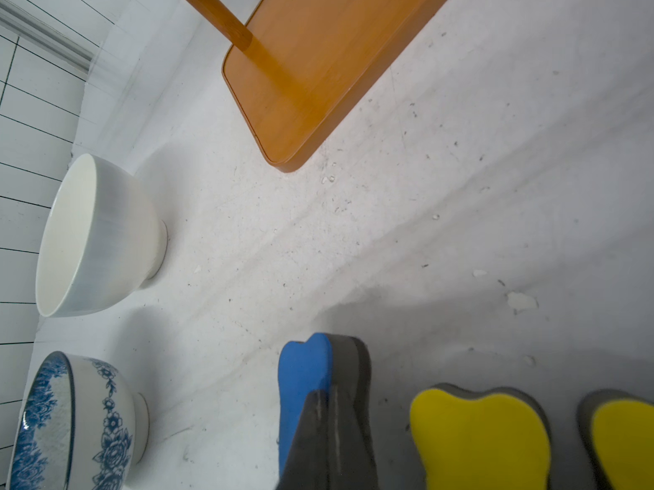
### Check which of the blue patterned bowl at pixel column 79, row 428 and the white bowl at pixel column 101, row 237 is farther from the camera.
The white bowl.

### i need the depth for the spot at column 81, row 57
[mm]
598 mm.

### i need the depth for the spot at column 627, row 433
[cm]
6.9 cm.

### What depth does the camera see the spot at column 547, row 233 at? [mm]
99 mm.

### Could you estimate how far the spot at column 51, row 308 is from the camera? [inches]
8.4 in.

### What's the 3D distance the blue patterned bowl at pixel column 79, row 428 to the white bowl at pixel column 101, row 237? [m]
0.107 m.

